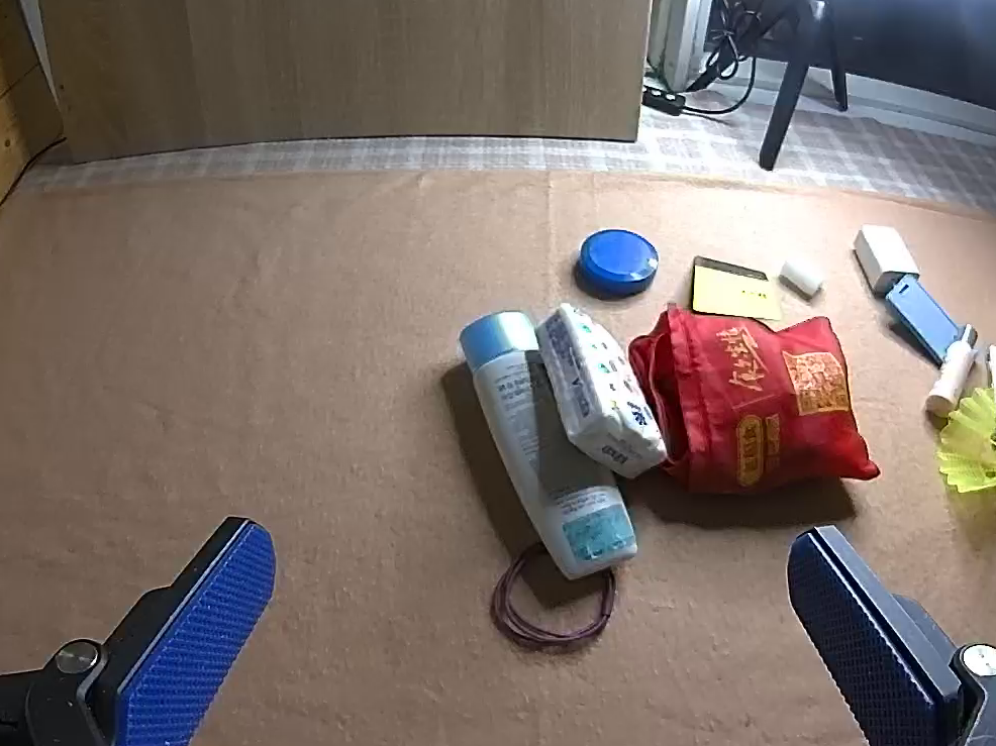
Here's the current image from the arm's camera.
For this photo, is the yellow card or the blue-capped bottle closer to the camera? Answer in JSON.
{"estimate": "blue-capped bottle"}
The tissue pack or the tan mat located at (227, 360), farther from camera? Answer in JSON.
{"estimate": "tan mat"}
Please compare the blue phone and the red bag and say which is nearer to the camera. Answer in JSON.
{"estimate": "red bag"}
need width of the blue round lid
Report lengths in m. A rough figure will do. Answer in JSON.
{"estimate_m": 0.06}
